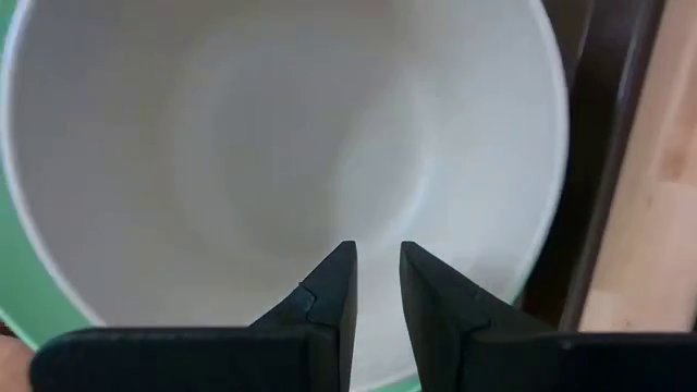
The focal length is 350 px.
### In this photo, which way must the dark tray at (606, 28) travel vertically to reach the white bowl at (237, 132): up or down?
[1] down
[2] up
1

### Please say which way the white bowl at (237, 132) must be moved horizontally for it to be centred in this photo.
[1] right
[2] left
1

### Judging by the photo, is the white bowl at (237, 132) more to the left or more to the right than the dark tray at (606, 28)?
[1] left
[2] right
1

